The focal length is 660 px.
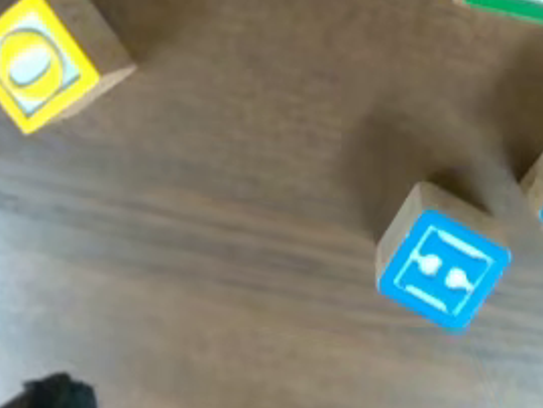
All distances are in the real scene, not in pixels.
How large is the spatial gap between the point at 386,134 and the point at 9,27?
0.383 ft

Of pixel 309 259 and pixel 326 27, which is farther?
pixel 309 259

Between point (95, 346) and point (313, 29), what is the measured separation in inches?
5.65

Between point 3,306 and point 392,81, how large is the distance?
16.6 centimetres

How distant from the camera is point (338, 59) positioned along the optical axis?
208 millimetres

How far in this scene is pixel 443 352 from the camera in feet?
0.76

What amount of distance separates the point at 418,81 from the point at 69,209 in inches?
5.10

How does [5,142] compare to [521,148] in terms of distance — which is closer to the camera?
[521,148]

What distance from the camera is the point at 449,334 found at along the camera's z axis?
23.1 cm

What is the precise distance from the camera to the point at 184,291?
0.24m

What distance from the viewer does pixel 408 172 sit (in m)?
0.21

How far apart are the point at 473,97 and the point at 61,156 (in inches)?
5.56

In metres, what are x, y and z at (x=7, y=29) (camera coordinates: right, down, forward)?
(-0.074, -0.050, 0.192)

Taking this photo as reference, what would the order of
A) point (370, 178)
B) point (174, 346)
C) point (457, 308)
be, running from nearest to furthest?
point (457, 308), point (370, 178), point (174, 346)

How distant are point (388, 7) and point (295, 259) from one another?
0.299ft

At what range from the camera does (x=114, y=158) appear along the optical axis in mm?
232

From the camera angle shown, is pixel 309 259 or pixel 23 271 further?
pixel 23 271

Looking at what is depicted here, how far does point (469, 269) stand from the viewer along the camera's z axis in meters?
0.19

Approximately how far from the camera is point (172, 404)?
0.26 metres

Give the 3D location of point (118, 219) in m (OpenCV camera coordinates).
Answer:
(-0.053, 0.005, 0.239)

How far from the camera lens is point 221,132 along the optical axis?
0.22 meters

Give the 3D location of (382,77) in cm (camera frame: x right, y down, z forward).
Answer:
(3.6, -4.1, 20.7)

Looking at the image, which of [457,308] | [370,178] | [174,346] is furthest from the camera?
[174,346]
